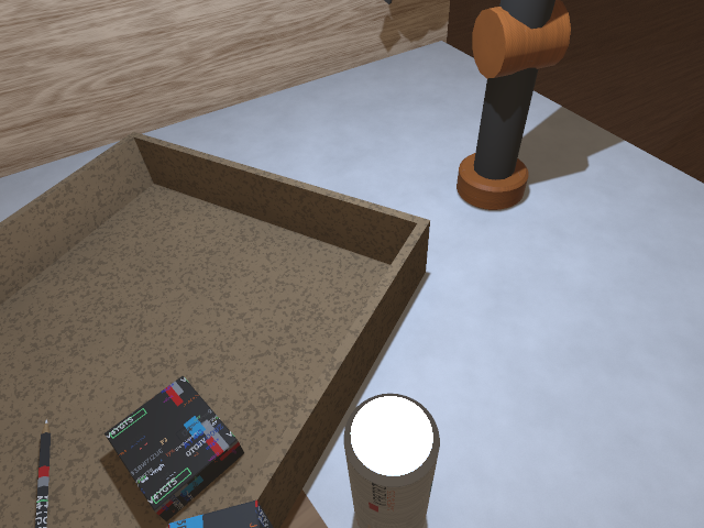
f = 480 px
Q: Need the farther of the box at pixel column 174, row 447 and the surface at column 608, row 355 from the camera.
A: the surface at column 608, row 355
Q: Need the farther of the can at pixel column 391, row 461 and the surface at column 470, row 169 from the camera.
A: the surface at column 470, row 169
Q: Need the farther of the surface at column 360, row 507 and the surface at column 76, row 520 from the camera.
A: the surface at column 76, row 520
Q: Need the farther of the surface at column 491, row 62 and the surface at column 23, row 64 from the camera.
A: the surface at column 23, row 64
Q: distance camera the surface at column 78, row 259
(in cm)
A: 56.2 cm
